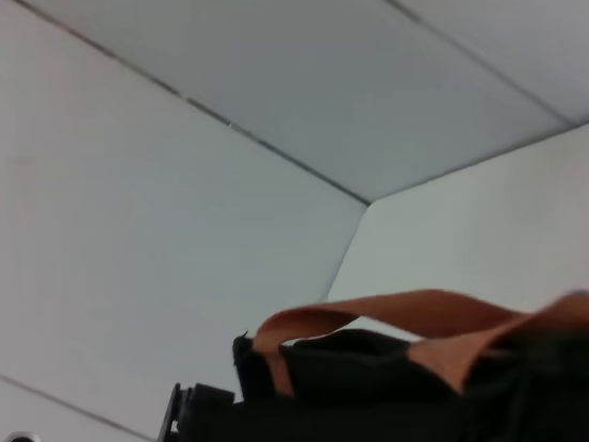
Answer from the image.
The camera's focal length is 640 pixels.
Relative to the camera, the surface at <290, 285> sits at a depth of eighty-nine centimetres.
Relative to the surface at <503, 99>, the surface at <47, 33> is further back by twenty-six centimetres.
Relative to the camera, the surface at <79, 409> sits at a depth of seventy-nine centimetres.
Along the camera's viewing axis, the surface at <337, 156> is eighty-three centimetres out.
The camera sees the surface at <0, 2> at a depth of eighty-one centimetres.
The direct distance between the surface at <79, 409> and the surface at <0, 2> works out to fifty centimetres.
